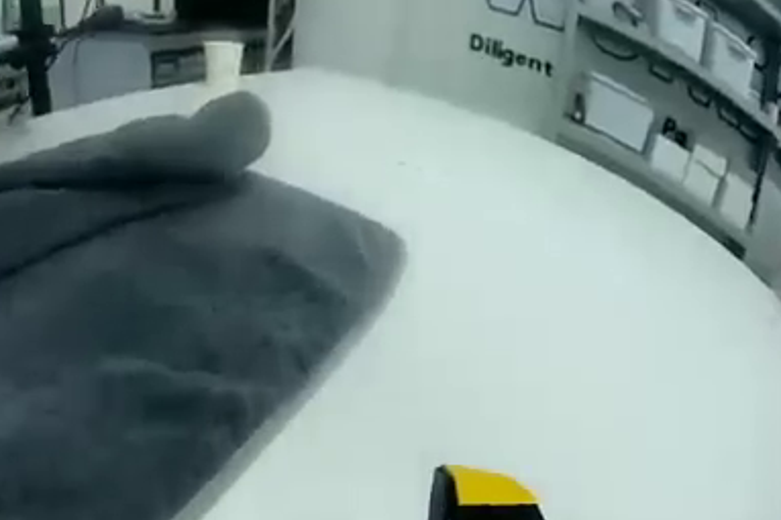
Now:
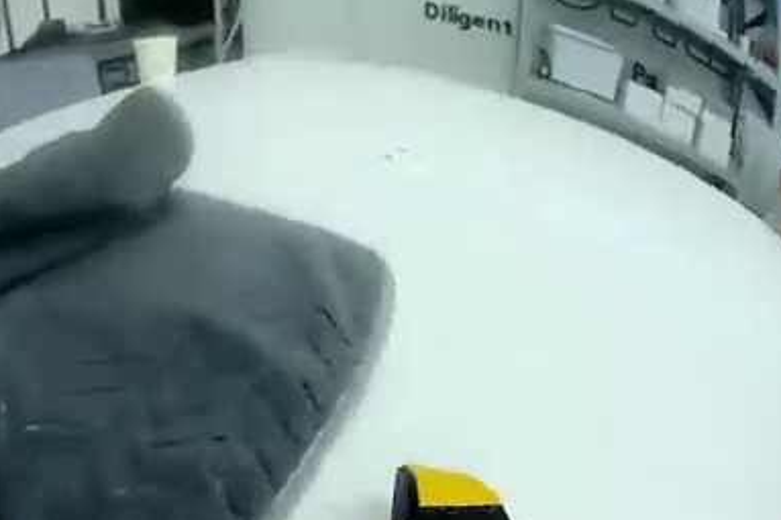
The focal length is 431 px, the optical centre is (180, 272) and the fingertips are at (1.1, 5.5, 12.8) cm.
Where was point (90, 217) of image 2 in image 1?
[194, 176]
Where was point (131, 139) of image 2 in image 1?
[235, 121]
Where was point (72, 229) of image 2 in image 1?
[178, 184]
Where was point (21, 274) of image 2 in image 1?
[138, 211]
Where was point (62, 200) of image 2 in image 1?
[177, 161]
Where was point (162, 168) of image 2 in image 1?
[251, 148]
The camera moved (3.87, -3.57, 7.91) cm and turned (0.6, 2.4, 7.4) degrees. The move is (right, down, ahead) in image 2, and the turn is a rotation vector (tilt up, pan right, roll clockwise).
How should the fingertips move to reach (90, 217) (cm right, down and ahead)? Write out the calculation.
Same point in image 1: (194, 176)
Lens distortion: small
With the camera's turn undone = (194, 176) rotated by (-0.6, -2.4, -7.4) degrees = (164, 181)
Disparity in x = 164 − 90 = 74 px
Pixels from centre = 164 − 180 = -16 px
Depth = (focal length × move right − pixels from centre × move ahead) / disparity = (431 × 3.87 − (-16) × 7.91) / 74 = (1667.97 − (-126.56)) / 74 = 1794.53 / 74 = 24.3 cm
Right of the camera ≈ -5.2 cm
Down from the camera ≈ -3.2 cm
From the fingertips = (right, down, depth) − fingertips = (-5.2, -3.2, 24.3) − (1.1, 5.5, 12.8) = (-6.3, -8.7, 11.5) cm
Between the fingers? no
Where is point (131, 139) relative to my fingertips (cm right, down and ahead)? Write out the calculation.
Same point in image 1: (235, 121)
Lens distortion: small
With the camera's turn undone = (235, 121) rotated by (-0.6, -2.4, -7.4) degrees = (197, 122)
Disparity in x = 197 − 131 = 66 px
Pixels from centre = 197 − 180 = 17 px
Depth = (focal length × move right − pixels from centre × move ahead) / disparity = (431 × 3.87 − 17 × 7.91) / 66 = (1667.97 − 134.47) / 66 = 1533.5 / 66 = 23.2 cm
Right of the camera ≈ -2.8 cm
Down from the camera ≈ -7.5 cm
From the fingertips = (right, down, depth) − fingertips = (-2.8, -7.5, 23.2) − (1.1, 5.5, 12.8) = (-3.9, -13.0, 10.4) cm
Between the fingers? no
